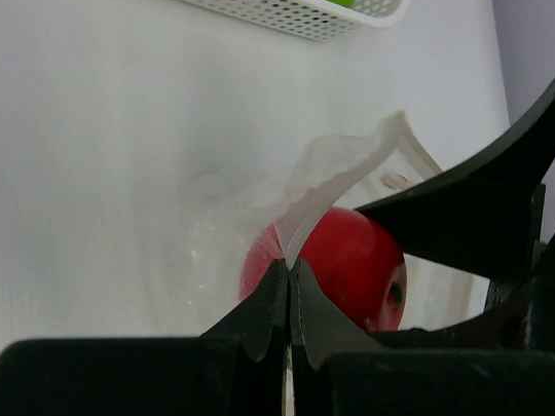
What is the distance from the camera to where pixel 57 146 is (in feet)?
0.969

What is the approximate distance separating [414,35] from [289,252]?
52.3 cm

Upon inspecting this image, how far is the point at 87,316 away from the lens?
0.292 meters

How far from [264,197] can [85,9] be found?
213mm

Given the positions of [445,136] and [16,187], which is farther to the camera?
[445,136]

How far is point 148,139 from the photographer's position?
33.3 cm

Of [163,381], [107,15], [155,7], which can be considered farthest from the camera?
[155,7]

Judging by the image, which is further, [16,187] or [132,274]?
[132,274]

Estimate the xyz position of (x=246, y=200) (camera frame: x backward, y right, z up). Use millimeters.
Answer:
(-378, -29, 7)

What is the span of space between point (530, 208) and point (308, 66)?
1.071 feet

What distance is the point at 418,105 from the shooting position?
0.546 m

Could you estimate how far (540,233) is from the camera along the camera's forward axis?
0.159 m

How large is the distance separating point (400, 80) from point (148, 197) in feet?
1.219

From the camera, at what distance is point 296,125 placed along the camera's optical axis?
42.2 centimetres

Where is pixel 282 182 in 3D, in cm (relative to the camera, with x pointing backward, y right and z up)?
(-40.3, 0.5, 2.6)

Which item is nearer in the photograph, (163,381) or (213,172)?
(163,381)

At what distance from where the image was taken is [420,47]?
0.566m

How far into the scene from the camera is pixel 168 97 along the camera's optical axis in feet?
1.141

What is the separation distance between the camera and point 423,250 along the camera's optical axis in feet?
0.668

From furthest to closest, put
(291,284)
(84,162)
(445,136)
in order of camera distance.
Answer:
(445,136), (84,162), (291,284)

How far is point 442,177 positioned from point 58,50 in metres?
0.288

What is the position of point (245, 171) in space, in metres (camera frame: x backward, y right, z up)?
(-0.381, -0.030, 0.035)

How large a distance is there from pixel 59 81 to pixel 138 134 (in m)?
0.066
